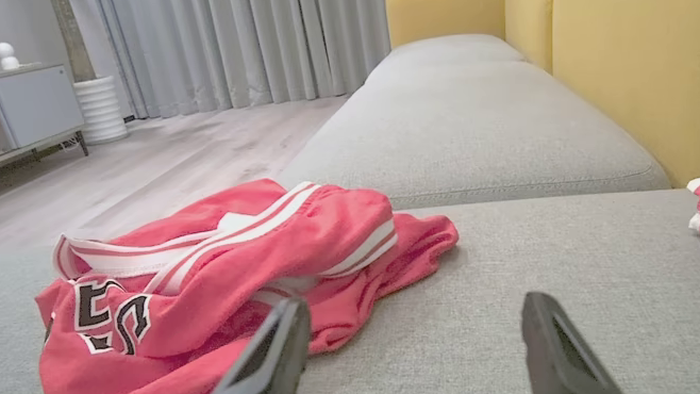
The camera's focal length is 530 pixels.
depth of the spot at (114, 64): 408.3 cm.
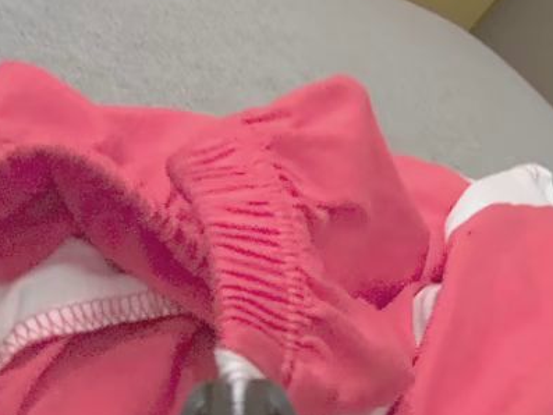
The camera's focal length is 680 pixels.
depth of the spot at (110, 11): 29.0 cm.
